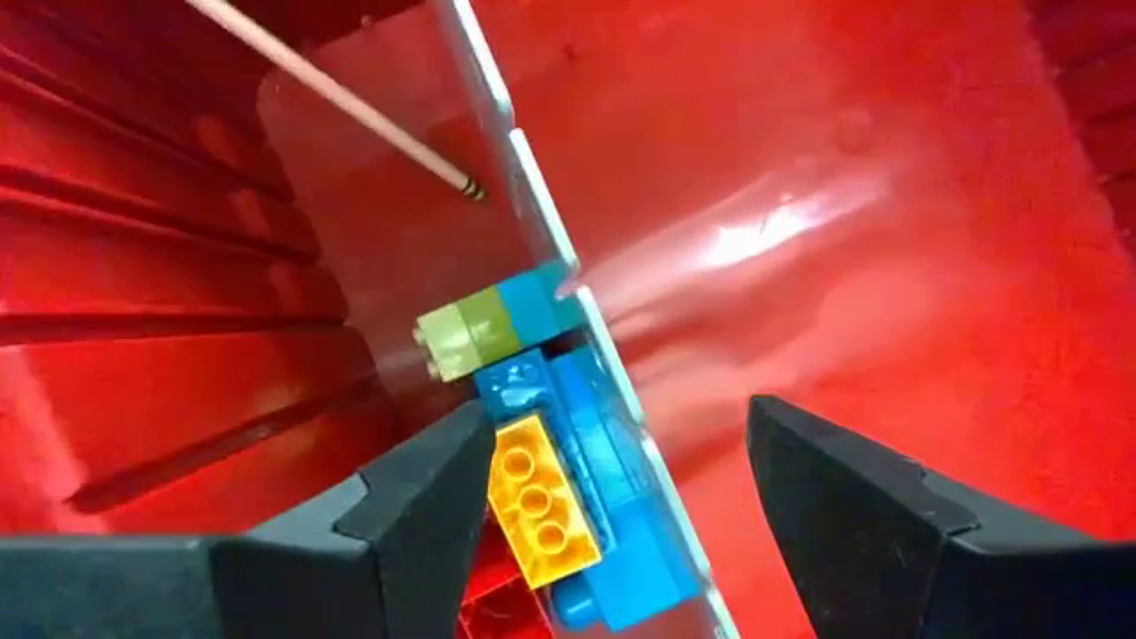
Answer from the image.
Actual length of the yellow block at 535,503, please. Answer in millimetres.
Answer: 58 millimetres
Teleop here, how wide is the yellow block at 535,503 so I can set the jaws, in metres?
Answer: 0.030 metres
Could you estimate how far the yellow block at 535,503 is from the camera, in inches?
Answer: 8.3 inches
